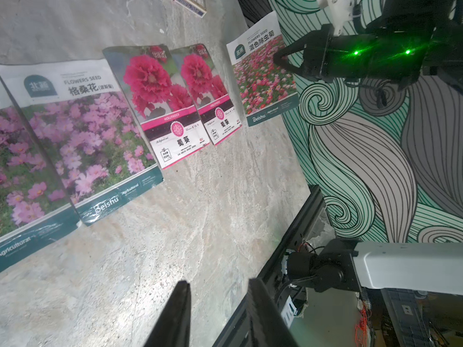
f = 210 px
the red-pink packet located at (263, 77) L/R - right
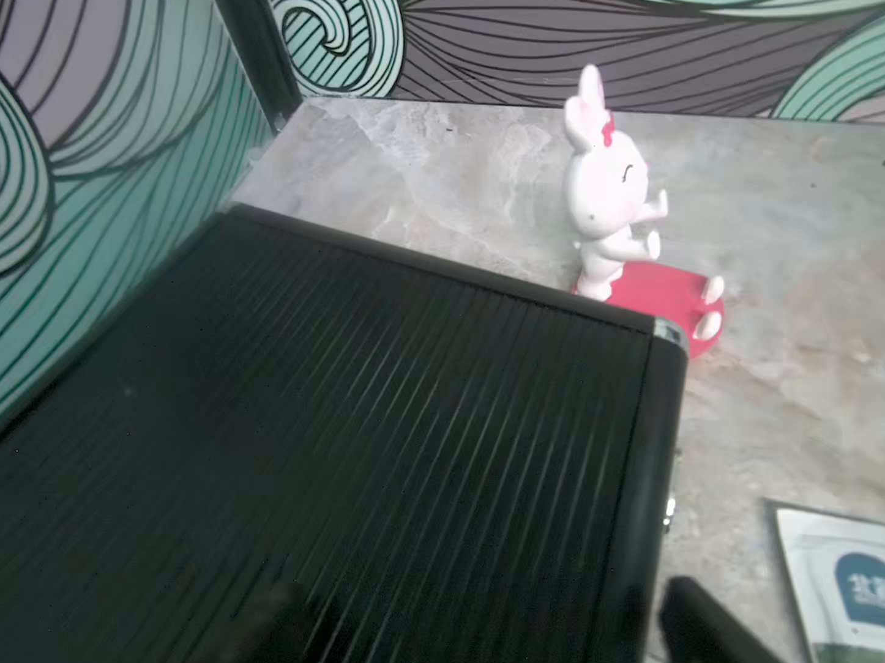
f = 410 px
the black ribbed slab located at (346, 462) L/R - left
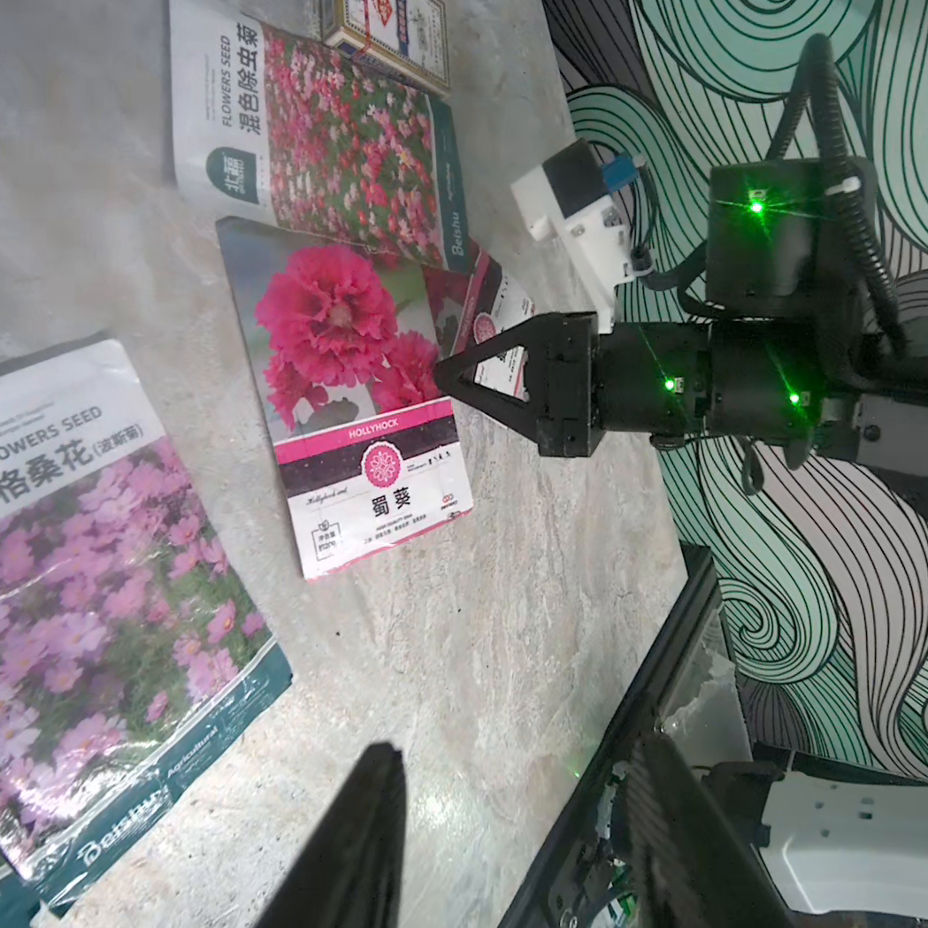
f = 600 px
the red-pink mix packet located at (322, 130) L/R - left
